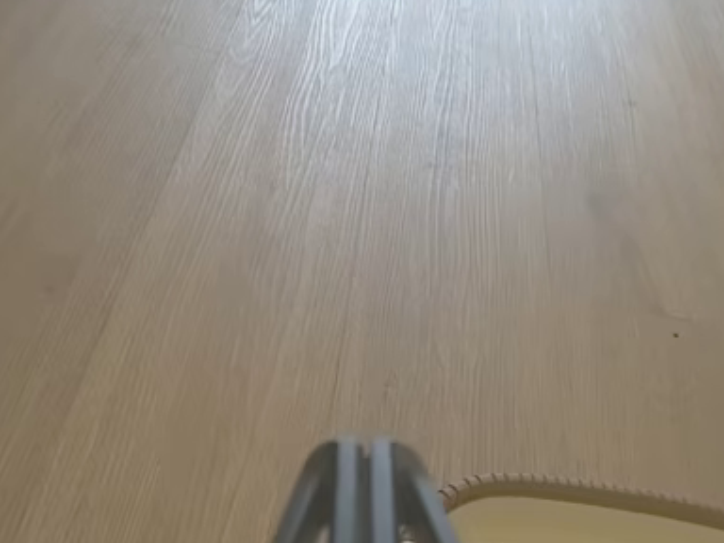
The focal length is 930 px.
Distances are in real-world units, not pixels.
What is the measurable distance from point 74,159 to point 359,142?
0.290 metres

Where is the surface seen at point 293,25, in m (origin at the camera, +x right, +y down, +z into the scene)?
(-0.086, -0.301, 1.173)

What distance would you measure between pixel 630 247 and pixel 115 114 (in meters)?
0.539

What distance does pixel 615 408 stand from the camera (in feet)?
2.475

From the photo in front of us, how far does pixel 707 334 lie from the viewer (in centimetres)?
84.9

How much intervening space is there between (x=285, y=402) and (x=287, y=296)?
11.8cm

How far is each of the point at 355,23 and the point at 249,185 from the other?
38.5 centimetres

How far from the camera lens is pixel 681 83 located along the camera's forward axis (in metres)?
1.230

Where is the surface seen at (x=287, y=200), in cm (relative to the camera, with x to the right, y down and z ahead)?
(-7.2, -6.7, 90.1)

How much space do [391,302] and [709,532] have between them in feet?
1.257

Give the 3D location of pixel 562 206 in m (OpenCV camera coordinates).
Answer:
(0.209, -0.067, 0.971)

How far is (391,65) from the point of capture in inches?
44.90

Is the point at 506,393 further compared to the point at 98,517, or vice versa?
the point at 506,393

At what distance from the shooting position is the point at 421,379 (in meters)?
0.746

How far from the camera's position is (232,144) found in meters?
0.956

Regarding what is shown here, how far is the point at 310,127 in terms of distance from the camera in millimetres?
1006

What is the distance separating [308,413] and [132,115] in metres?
0.422

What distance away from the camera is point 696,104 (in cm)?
119.5

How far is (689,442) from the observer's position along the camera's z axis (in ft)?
2.422
